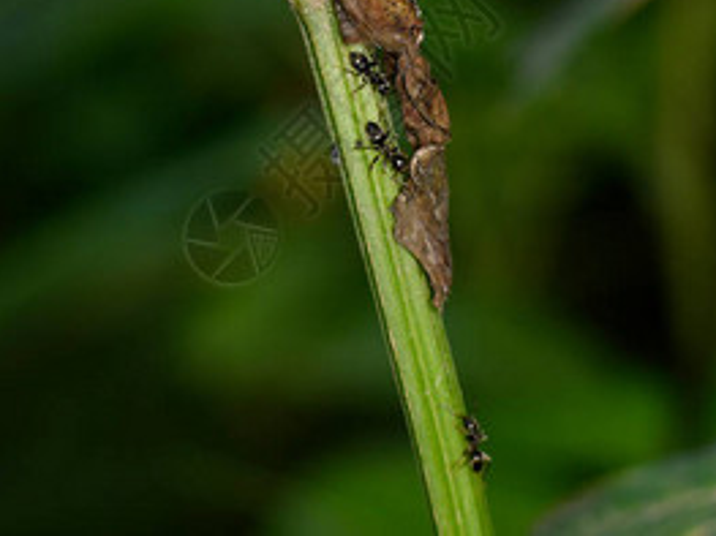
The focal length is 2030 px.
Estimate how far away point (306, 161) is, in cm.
19.4
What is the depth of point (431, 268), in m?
0.15
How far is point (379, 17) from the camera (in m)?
0.15
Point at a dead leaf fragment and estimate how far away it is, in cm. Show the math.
Position in the image: (428, 219)
Edge pixels: (423, 148), (439, 311)
Size in pixels = √((439 - 423)² + (311 - 148)²) = 164 px
Actual size ≈ 1.3 cm
Distance = focal length · actual size / size in pixels = 2030 · 1.3 / 164 = 16.1 cm
